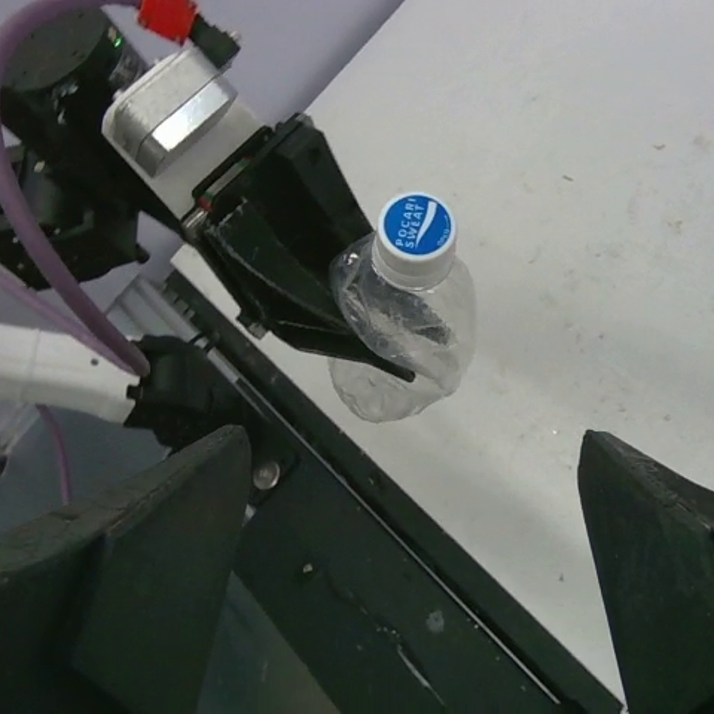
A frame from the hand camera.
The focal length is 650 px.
Say the depth of the white cap. In millimeters, please. Digits only. 227
Give your best guess for how wide the white cap is. In millimeters, please. Digits only. 27
From the labelled bottle at pixel 400,281, how far is the white cap at pixel 414,246 (millimeters)? Digits only. 19
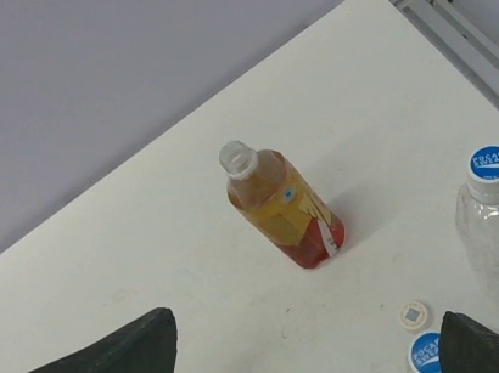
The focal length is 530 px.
Say the depth of the bottle at pixel 275,199. In millimeters, please. Digits only. 471
Give your best guess for how wide the bottle at pixel 275,199 is. In millimeters, please. Digits only. 62
From the bottle at pixel 275,199, how far is the white cap at pixel 493,181 (millimeters)? Digits only. 213
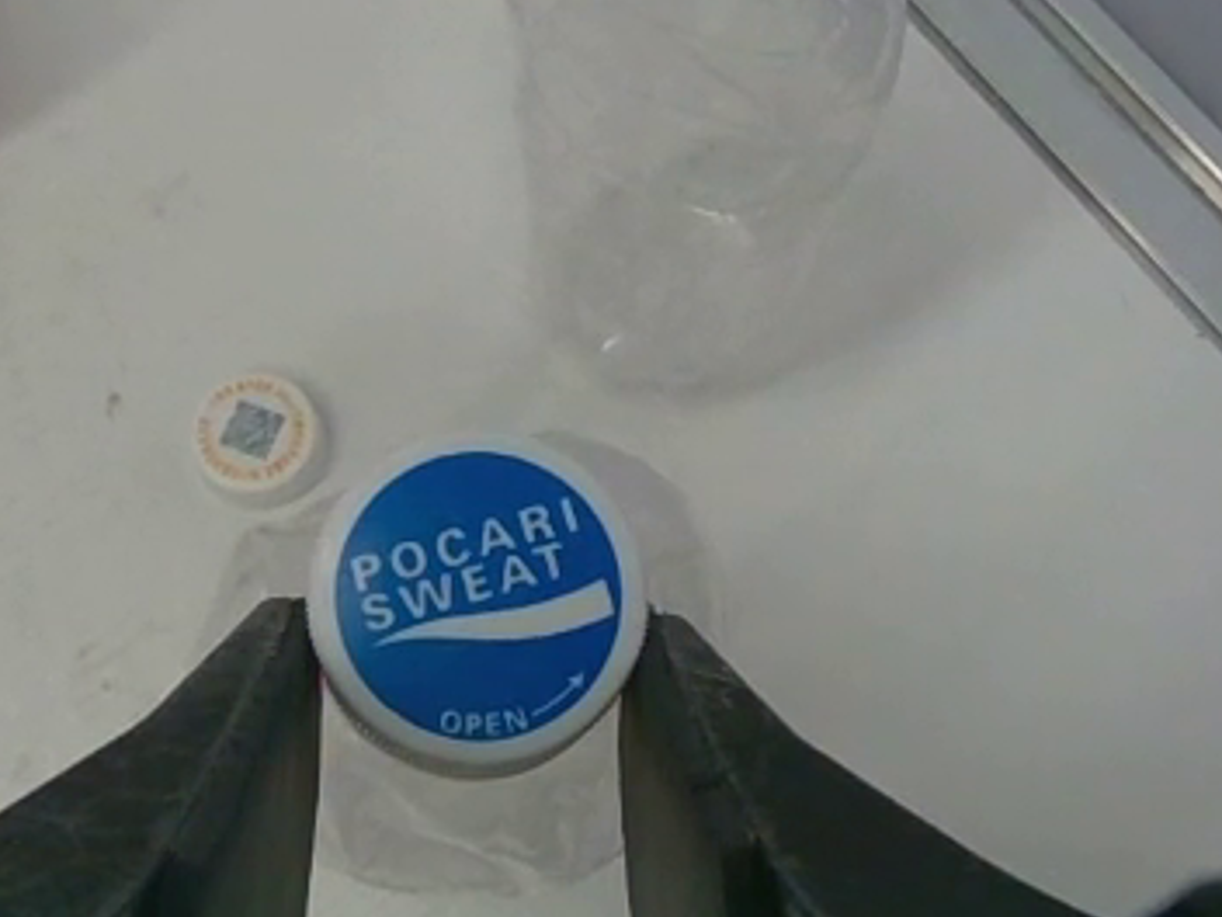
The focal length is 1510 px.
Say the depth of the blue-and-white cap. In millimeters, please. Digits only. 126
Give your best guess for how wide the blue-and-white cap is. In millimeters, please. Digits only. 28
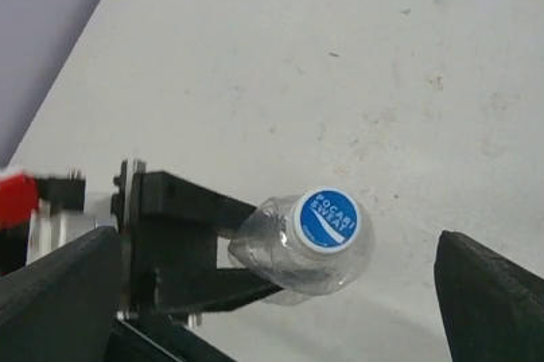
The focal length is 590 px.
Say the depth of the blue-and-white cap. In millimeters, please. Digits only. 245
